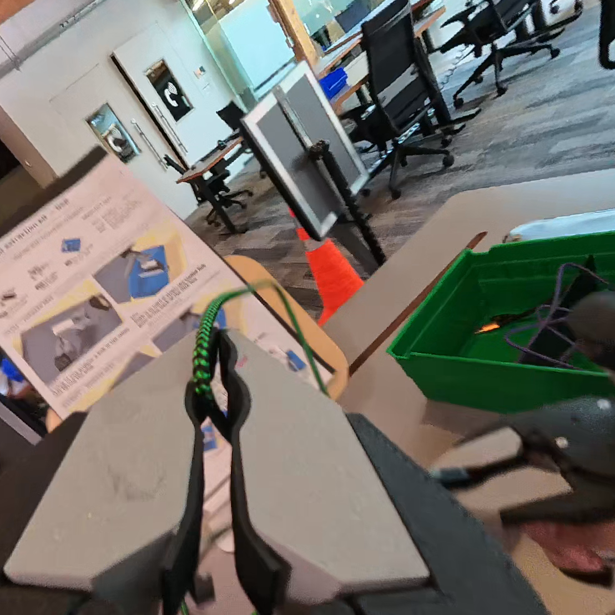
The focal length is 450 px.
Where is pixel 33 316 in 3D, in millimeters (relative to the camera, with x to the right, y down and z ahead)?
(-352, 11, 514)

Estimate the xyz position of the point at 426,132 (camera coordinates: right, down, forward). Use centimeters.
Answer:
(81.9, -129.0, 392.5)

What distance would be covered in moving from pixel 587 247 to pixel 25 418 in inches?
36.13

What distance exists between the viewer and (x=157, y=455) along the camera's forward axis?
0.077 metres

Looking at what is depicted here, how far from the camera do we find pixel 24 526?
5.9 cm

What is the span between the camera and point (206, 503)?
484mm

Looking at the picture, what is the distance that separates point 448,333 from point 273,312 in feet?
0.838

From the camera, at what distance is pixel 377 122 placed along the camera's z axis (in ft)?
10.810

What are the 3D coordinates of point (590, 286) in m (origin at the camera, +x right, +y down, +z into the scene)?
(0.310, -0.015, 0.597)

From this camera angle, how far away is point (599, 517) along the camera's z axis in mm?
264

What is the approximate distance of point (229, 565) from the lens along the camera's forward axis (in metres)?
0.549

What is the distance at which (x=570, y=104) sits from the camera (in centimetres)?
312.5

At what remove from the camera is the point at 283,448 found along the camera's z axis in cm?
8.4

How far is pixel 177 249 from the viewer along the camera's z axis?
57.9 centimetres
